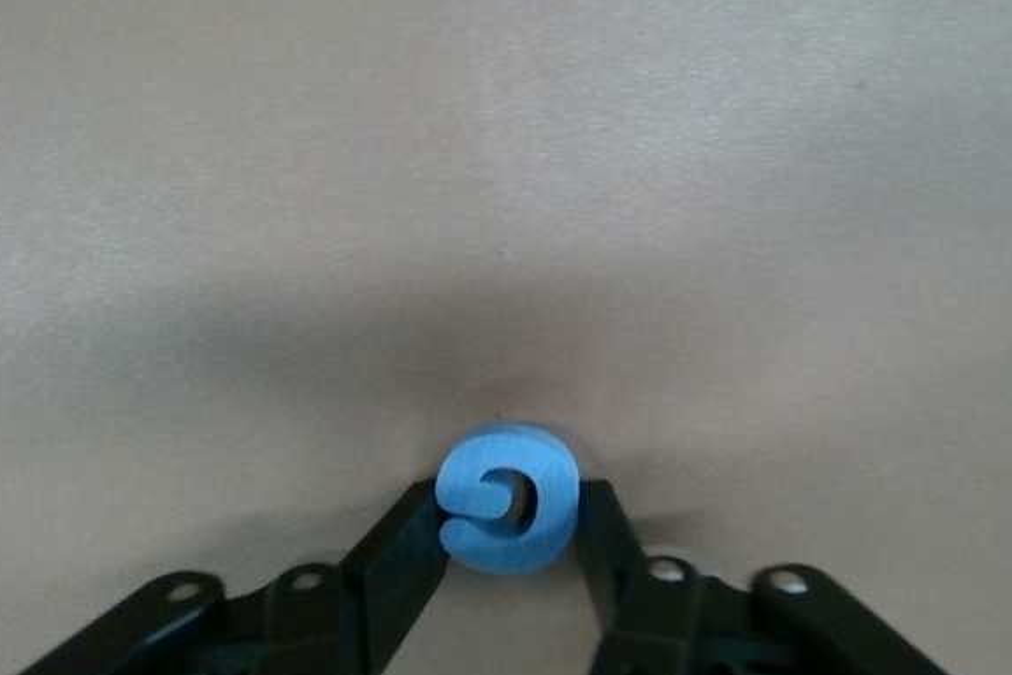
Side to side, the width of the blue letter is about 3cm.
The blue letter sits 14cm from the camera.
